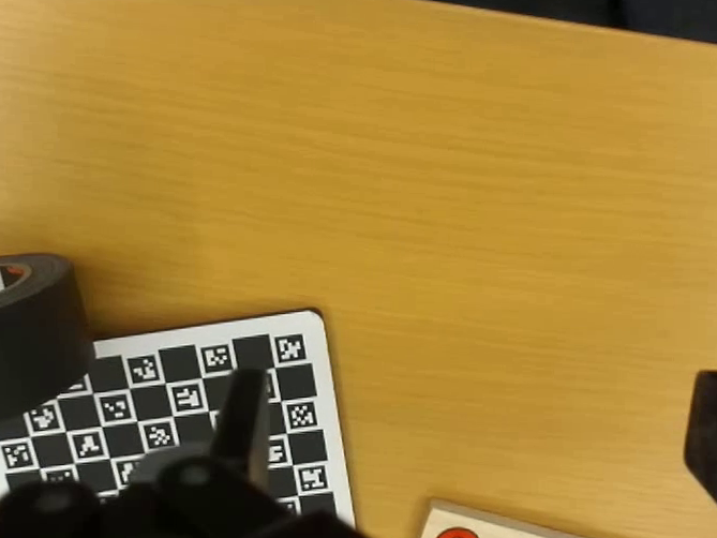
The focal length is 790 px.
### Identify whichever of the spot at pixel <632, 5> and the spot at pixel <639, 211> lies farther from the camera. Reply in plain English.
The spot at pixel <632, 5> sits farther back.

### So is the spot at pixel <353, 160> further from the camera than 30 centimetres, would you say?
Yes.

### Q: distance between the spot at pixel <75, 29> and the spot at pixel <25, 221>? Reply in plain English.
approx 10.3 centimetres

